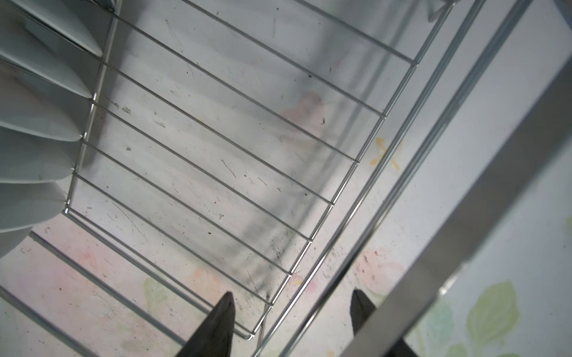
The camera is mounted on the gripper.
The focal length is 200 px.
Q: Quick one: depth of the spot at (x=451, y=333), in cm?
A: 16.2
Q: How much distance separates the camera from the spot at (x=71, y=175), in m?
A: 0.204
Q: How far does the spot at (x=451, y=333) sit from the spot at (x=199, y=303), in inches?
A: 8.9
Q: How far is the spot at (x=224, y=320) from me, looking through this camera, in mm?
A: 82
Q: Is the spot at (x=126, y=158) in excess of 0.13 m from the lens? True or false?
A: true
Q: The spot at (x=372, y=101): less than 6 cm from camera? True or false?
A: false
